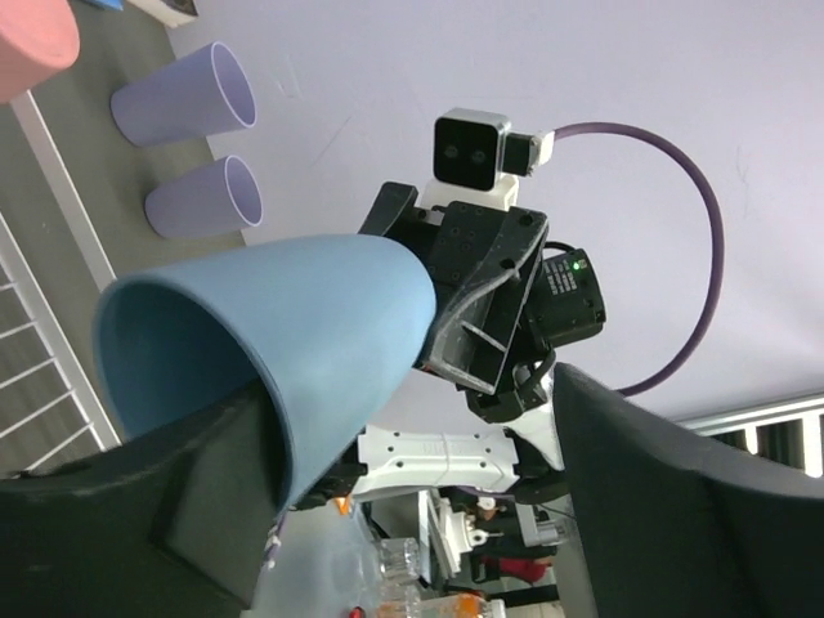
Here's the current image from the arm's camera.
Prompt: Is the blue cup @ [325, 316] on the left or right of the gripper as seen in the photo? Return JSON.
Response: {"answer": "left"}

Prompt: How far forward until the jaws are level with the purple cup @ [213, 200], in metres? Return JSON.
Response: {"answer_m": 0.33}

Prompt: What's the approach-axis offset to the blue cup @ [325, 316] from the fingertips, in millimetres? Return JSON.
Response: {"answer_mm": 9}

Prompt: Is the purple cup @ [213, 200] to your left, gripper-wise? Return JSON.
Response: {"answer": true}

